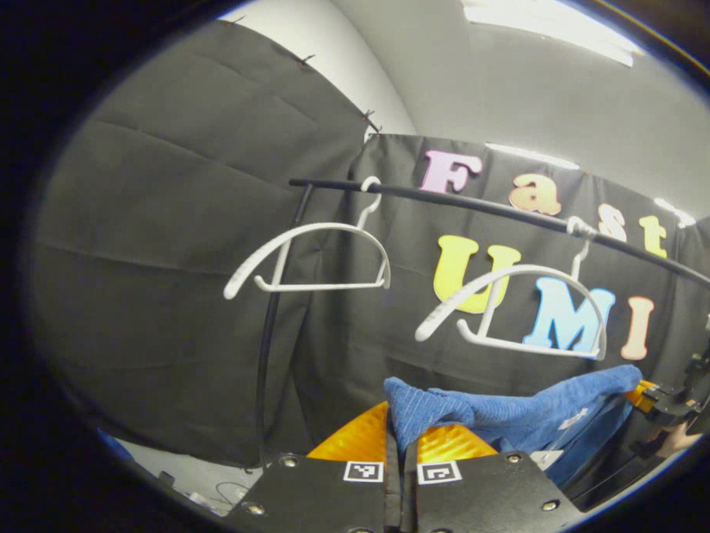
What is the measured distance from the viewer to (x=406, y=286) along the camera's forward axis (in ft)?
3.10

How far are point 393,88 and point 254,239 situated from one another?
2061 mm

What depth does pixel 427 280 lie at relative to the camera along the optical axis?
941 mm

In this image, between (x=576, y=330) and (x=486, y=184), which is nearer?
(x=576, y=330)

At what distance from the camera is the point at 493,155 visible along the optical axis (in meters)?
0.97

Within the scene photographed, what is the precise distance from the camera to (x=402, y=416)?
0.09m

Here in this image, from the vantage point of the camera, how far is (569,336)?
25.02 inches

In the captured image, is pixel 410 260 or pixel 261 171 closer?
pixel 261 171

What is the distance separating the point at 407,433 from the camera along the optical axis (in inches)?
3.23

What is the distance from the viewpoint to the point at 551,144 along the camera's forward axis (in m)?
1.58

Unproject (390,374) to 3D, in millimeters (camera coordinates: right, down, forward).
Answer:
(120, 457, 830)

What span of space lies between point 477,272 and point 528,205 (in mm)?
435

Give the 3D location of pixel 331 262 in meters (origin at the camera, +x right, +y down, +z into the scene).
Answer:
(-0.099, -0.020, 1.034)

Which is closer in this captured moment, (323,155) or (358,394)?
(358,394)

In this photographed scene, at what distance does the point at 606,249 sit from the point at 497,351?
0.73m

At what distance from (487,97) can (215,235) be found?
2.30 meters

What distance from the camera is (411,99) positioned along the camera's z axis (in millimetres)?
1821

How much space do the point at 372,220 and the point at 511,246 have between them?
2.009 ft

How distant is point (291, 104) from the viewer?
2.625 ft

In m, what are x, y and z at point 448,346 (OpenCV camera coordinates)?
(0.330, 0.330, 0.805)

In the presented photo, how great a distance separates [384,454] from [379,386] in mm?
865
